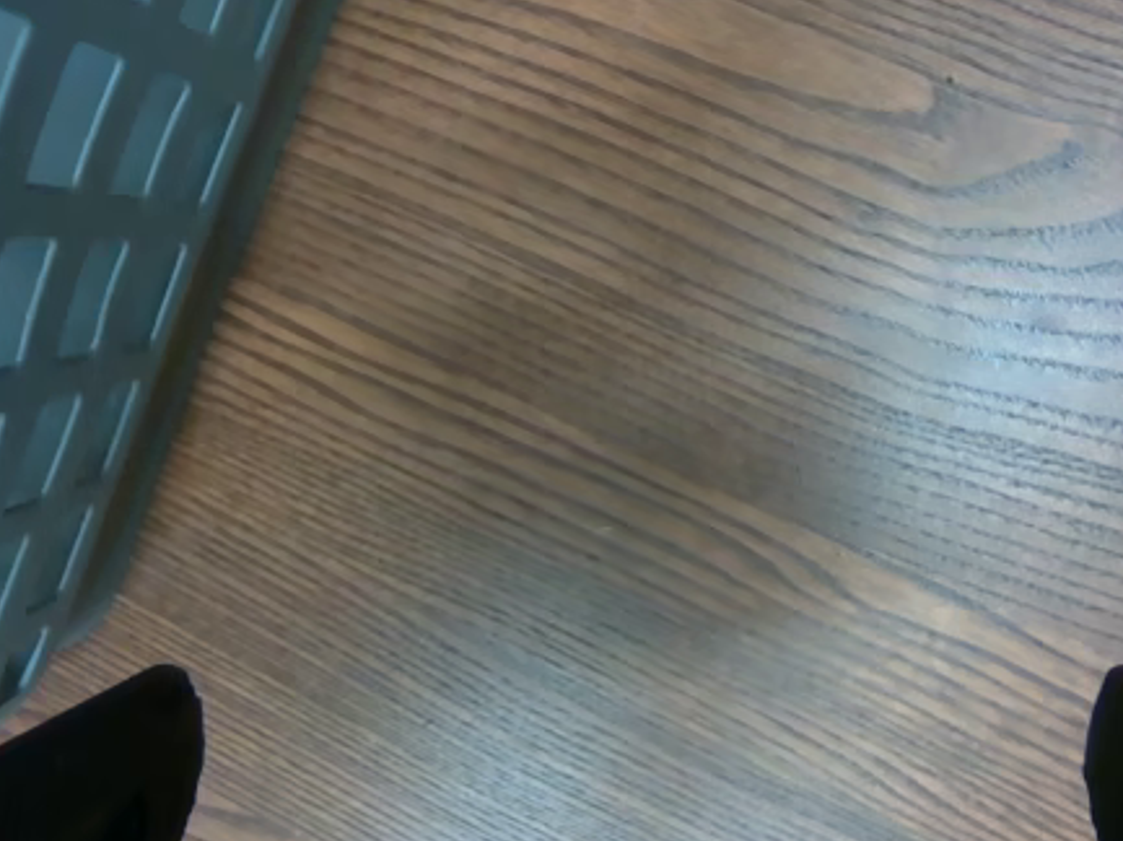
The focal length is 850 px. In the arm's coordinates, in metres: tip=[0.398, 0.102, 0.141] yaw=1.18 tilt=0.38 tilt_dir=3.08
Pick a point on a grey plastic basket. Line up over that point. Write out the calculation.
Grey plastic basket: pixel (47, 92)
Spot straight below the gripper: (696, 483)
Offset right in the image ≈ -0.107 m
Offset up in the image ≈ 0.084 m
Image right, in the arm's axes = (cos(yaw), sin(yaw)) = (cos(1.18), sin(1.18)) = (0.381, 0.925)
Image up, in the arm's axes = (-sin(yaw), cos(yaw)) = (-0.925, 0.381)
Move = offset right × image right + offset up × image up = -0.107 × (0.381, 0.925) + 0.084 × (-0.925, 0.381) = (-0.118, -0.067) m
Goal = tip + move = (0.398, 0.102) + (-0.118, -0.067) = (0.280, 0.035) m
Distance to move = √((-0.118)² + (-0.067)²) = 0.136 m
Lined up already (within 0.02 m)? 0.136 ≥ 0.02, so no
